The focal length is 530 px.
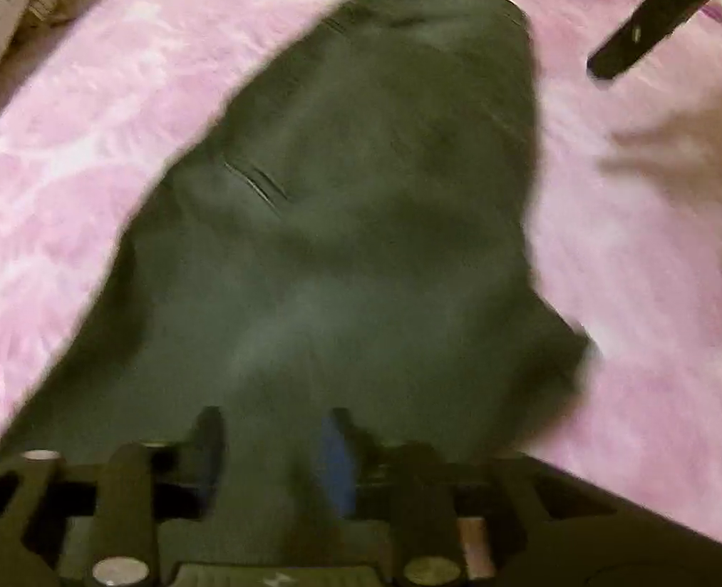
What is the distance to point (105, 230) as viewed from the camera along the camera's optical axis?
33.8cm

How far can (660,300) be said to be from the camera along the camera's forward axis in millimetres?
265

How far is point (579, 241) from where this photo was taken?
0.29 m

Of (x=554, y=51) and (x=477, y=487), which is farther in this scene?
(x=554, y=51)

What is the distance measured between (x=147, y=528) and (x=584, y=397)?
0.730 ft

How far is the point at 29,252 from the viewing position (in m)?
0.34

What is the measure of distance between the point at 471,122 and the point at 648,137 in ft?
0.46

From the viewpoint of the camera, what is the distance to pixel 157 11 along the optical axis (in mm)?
535

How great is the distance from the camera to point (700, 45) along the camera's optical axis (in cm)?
39.8

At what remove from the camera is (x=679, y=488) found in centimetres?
21.0

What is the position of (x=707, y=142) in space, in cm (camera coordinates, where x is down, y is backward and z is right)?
(-11.2, -32.9, 26.2)

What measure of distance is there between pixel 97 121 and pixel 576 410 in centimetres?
43.1

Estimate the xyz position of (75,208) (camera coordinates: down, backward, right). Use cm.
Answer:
(-6.5, -35.5, -20.9)

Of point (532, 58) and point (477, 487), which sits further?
point (532, 58)

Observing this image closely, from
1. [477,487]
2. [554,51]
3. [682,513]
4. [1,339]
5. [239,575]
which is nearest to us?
[239,575]

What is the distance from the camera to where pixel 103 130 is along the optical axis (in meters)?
0.41

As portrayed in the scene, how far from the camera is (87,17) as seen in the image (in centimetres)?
56.5

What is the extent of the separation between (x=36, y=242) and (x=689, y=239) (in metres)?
0.44

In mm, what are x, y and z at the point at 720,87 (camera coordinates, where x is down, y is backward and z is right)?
(-177, -363, 318)

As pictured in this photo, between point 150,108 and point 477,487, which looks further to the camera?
point 150,108

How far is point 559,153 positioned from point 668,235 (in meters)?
0.09

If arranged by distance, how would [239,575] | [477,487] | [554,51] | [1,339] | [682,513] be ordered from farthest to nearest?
1. [554,51]
2. [1,339]
3. [682,513]
4. [477,487]
5. [239,575]
